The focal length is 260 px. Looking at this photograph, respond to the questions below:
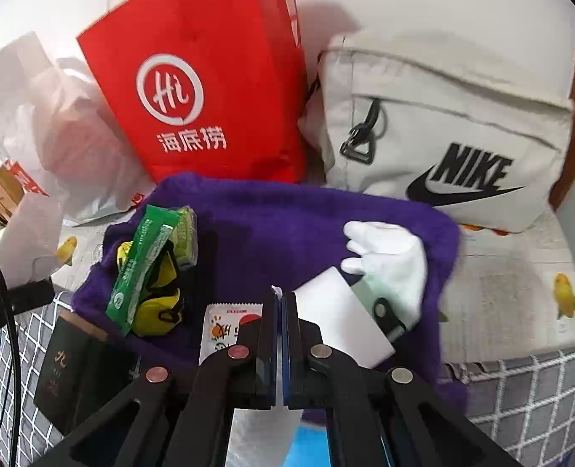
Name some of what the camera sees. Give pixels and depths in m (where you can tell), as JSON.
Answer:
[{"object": "green packet", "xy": [143, 259], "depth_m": 0.215}, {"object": "dark green box", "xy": [67, 369]}, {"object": "white sponge block", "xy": [337, 318], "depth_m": 0.174}, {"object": "yellow pouch", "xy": [156, 310], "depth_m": 0.202}, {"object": "towel", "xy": [274, 221], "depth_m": 0.289}, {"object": "checked bedcover", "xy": [526, 394]}]

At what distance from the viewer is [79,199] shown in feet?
0.943

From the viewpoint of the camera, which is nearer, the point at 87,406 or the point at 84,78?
the point at 87,406

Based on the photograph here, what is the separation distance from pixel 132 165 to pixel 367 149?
13.07 inches

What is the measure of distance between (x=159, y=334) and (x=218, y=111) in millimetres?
225

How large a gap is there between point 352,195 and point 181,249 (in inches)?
7.28

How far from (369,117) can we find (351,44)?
0.243ft

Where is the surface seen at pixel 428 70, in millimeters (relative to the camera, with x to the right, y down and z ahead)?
(130, -148, 177)

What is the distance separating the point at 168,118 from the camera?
247 mm

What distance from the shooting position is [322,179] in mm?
325

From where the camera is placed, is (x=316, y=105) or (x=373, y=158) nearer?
(x=373, y=158)

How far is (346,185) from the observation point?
0.880 feet

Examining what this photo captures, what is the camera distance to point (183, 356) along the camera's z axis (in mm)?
202

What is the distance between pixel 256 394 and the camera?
65mm

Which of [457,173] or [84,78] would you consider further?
[84,78]

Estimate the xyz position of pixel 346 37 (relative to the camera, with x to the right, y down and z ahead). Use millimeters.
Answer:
(56, -182, 187)

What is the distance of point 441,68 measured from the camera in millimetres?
171

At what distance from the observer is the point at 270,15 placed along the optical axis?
0.163 meters
